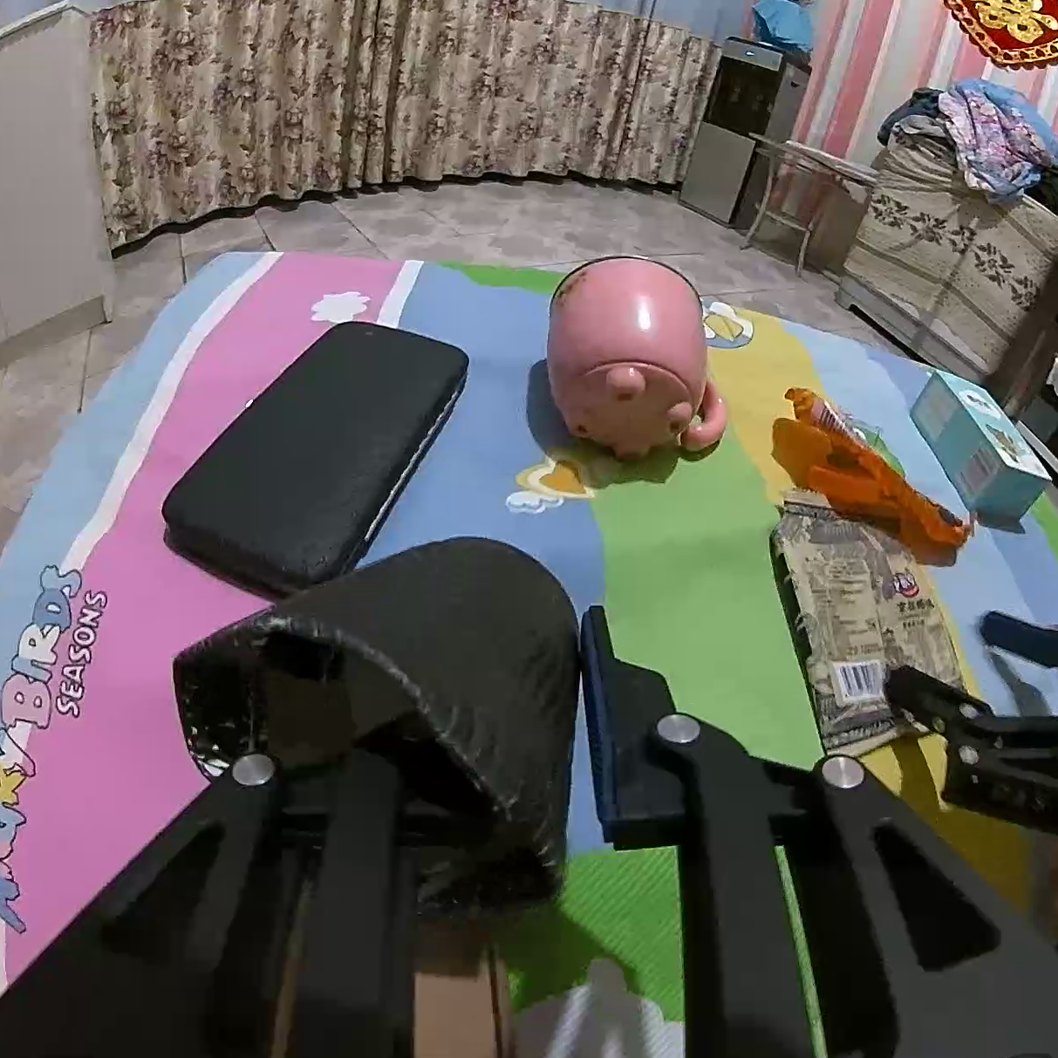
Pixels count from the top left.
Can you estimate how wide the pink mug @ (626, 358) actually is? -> 0.074 m
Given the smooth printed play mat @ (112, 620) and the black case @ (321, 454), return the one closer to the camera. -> The smooth printed play mat
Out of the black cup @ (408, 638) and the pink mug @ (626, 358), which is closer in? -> The black cup
